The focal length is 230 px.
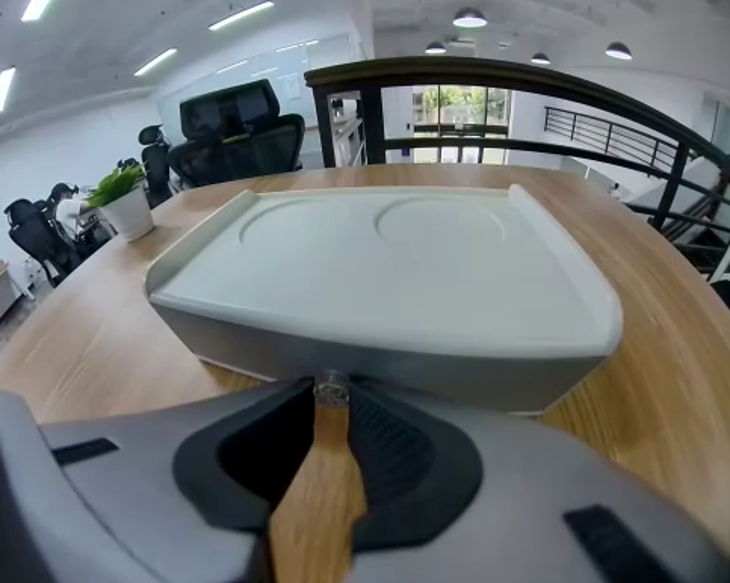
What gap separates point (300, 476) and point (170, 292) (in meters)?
0.136

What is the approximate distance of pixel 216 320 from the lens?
10.8cm

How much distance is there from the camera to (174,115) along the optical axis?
3.262 m

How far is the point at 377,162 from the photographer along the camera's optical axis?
65.0cm

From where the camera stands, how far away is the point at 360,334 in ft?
0.342

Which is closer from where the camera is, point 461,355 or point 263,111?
point 461,355

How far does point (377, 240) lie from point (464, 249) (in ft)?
0.158

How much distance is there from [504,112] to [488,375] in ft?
18.526

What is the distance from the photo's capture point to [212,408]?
0.212ft

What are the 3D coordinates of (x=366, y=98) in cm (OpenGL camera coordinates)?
(2.3, 54.4, -52.3)

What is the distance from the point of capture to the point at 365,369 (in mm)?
111

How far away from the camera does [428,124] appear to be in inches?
153.14

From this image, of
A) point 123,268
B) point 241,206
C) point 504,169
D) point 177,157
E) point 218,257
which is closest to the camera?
point 218,257

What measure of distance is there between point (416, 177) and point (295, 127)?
23.62 inches

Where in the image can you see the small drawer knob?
(330, 391)

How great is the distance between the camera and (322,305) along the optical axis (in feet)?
0.356

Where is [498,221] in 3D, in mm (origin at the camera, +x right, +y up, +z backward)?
(87, 43, -137)

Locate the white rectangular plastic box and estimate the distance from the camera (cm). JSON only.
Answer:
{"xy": [393, 271], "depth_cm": 12.2}

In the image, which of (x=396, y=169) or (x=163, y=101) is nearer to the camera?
(x=396, y=169)
